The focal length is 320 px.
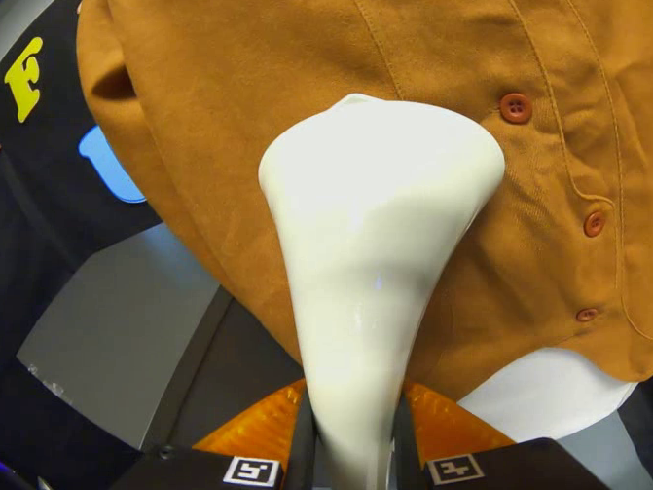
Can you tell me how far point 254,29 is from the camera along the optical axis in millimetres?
127

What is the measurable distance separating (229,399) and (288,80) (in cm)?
20.7

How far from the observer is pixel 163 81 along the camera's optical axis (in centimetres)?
14.6

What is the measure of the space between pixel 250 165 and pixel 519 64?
5.95 inches

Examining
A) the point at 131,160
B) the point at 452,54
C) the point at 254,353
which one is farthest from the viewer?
the point at 254,353

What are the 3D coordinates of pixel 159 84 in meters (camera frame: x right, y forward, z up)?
(-0.102, 0.146, 0.108)

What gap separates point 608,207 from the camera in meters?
0.131

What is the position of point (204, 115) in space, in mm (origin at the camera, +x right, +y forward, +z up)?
(-69, 154, 81)

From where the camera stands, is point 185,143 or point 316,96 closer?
point 316,96

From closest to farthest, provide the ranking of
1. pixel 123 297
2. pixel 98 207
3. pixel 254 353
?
pixel 254 353 → pixel 123 297 → pixel 98 207

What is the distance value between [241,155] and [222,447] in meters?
0.154

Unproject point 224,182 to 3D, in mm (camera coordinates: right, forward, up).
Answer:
(-58, 171, 40)

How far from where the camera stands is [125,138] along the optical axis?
16.4cm

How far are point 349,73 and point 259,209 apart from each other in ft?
0.316

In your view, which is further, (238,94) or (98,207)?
(98,207)

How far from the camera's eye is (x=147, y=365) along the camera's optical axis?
17.3 cm

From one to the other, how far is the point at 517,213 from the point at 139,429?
9.48 inches

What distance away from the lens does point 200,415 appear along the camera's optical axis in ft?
0.486

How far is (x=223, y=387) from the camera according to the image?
0.172m

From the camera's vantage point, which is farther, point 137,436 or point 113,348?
point 113,348

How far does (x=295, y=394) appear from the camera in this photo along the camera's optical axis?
0.124 metres

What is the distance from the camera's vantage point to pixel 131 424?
0.126 meters

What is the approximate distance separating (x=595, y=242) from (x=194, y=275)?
301 millimetres
